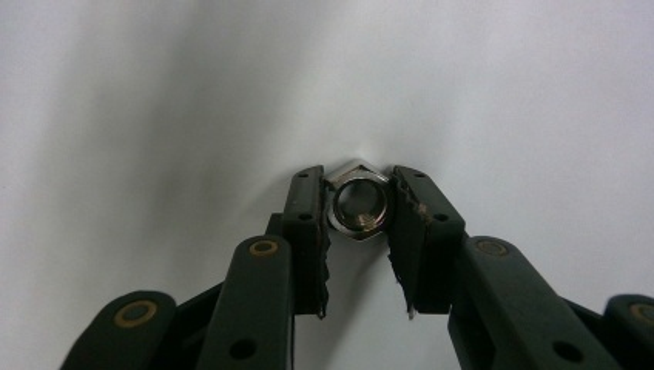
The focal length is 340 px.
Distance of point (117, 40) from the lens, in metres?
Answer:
0.098 m
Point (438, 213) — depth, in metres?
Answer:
0.072 m
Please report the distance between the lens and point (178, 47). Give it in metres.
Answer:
0.099 m
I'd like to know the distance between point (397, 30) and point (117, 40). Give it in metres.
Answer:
0.082 m
